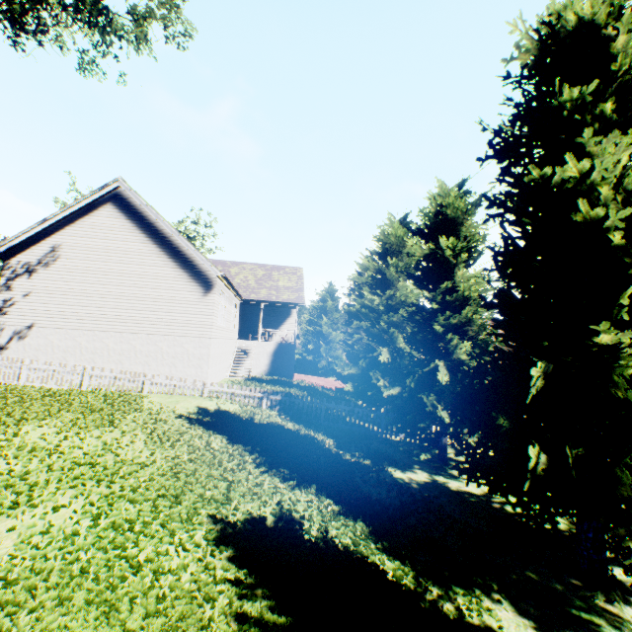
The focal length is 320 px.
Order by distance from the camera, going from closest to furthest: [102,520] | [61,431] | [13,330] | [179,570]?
[179,570] < [102,520] < [61,431] < [13,330]

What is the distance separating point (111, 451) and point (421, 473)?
9042 millimetres

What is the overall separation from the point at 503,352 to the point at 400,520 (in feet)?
14.8

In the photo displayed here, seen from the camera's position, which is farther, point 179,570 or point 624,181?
point 624,181

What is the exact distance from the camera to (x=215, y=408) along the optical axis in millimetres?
12938

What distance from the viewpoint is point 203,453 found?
8.03 m

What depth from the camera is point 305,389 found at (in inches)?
731

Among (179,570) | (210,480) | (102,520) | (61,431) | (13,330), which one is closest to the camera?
(179,570)

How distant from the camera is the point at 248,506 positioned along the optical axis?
623 cm

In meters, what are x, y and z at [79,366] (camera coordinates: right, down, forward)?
(-10.51, 2.26, 14.05)

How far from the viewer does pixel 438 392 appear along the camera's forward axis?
10867 millimetres

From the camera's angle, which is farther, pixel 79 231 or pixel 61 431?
pixel 79 231

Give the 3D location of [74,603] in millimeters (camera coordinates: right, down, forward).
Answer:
(-2643, 3151, 3459)

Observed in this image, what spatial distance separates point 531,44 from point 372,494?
11.1 meters

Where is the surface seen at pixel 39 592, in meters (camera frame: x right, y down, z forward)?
(-3.08, 3.07, 3.52)

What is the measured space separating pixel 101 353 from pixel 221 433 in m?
9.85

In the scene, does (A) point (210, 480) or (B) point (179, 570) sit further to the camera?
(A) point (210, 480)

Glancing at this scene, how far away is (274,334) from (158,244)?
12.5m

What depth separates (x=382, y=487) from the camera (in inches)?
356

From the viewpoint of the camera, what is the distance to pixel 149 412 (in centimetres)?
1107

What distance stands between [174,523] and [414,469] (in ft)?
26.7

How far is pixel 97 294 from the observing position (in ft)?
52.2

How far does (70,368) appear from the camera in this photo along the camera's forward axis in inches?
550
